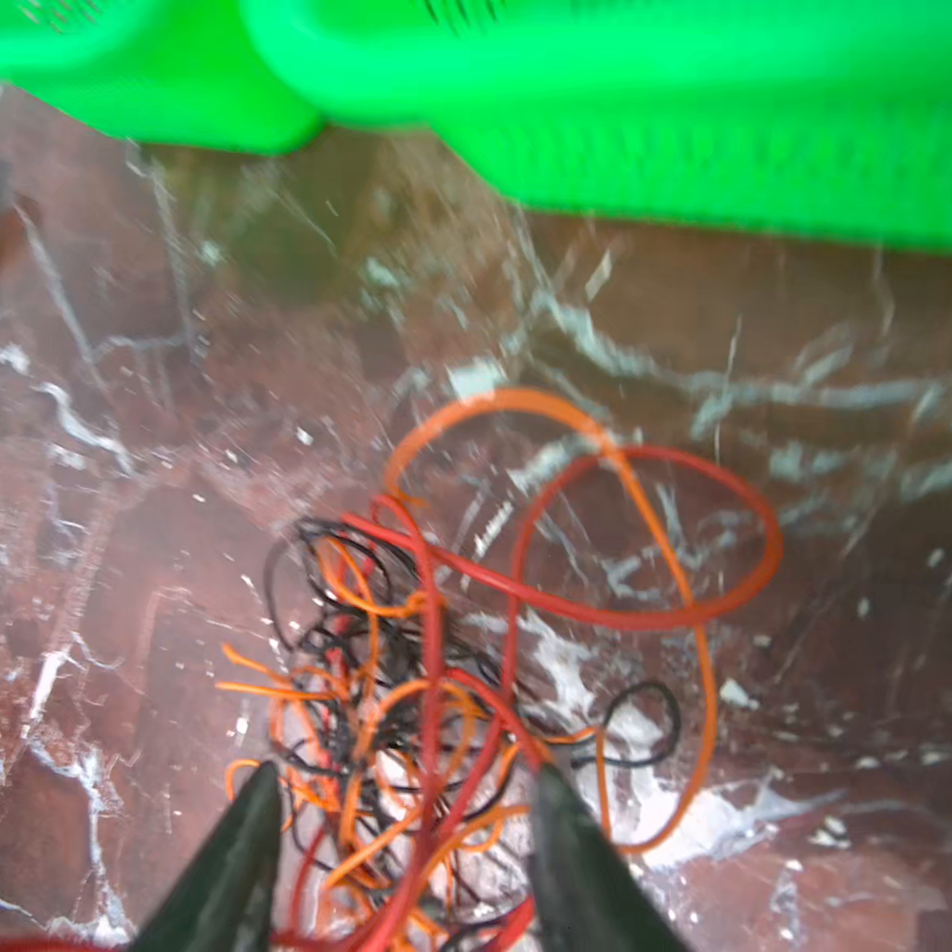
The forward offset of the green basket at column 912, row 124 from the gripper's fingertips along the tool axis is 0.046 meters.
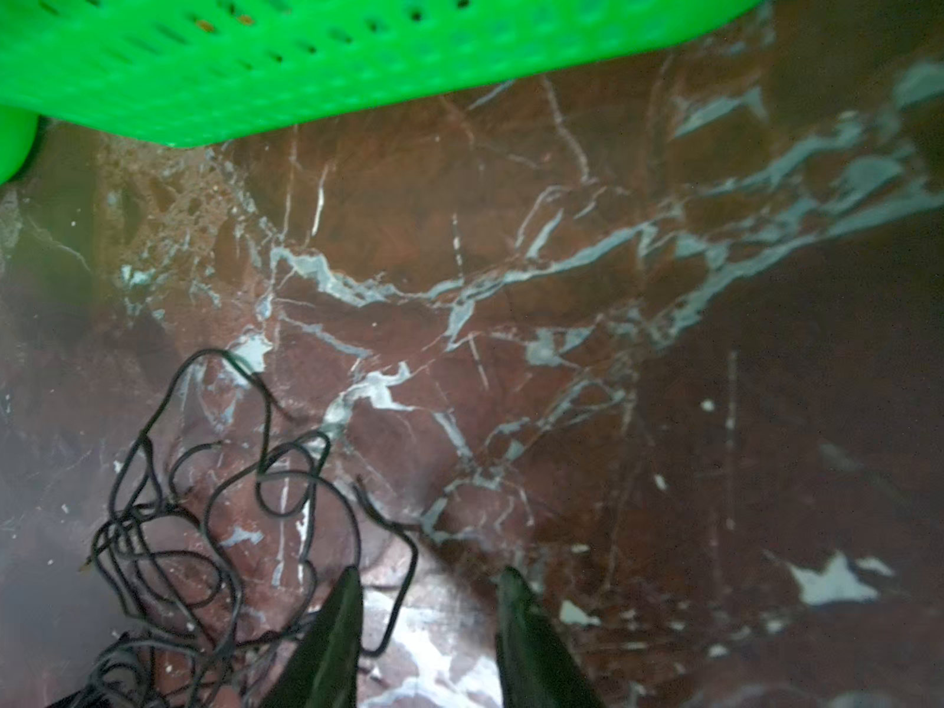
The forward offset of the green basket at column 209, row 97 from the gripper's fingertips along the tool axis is 0.050 meters.
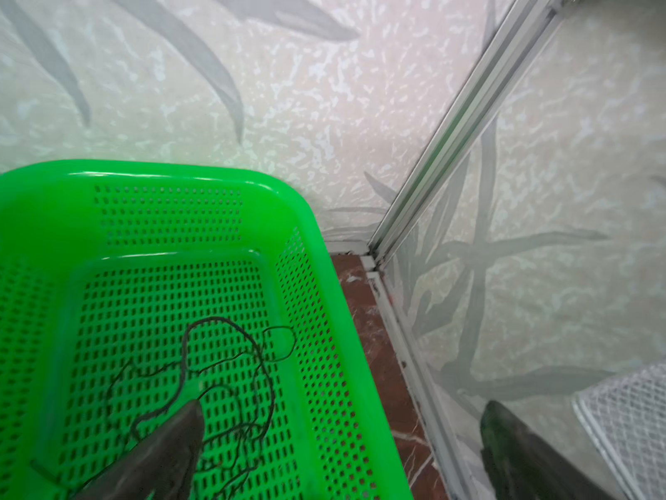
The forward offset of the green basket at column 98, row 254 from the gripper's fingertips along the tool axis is 0.198 meters.
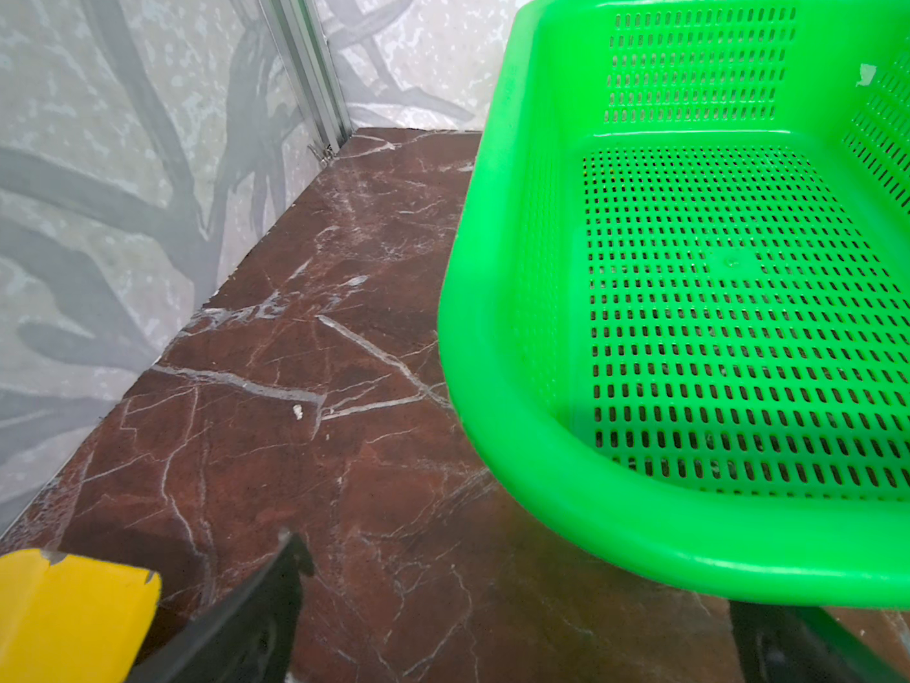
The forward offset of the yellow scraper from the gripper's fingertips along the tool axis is 0.019 meters.
